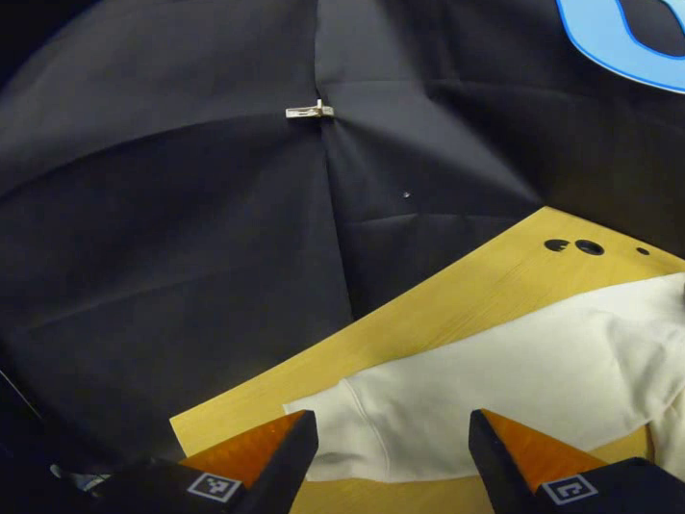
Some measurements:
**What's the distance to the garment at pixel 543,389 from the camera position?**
I'd estimate 201 millimetres.

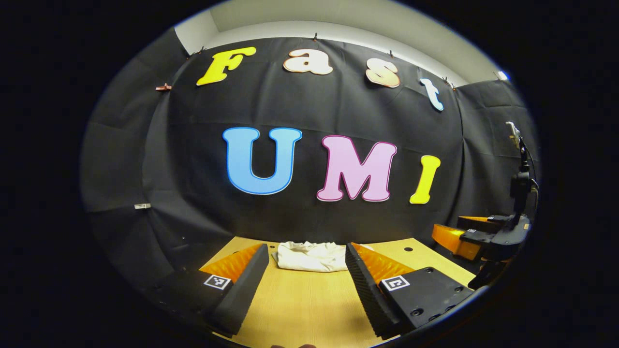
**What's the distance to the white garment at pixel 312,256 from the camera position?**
I'd estimate 610 millimetres.

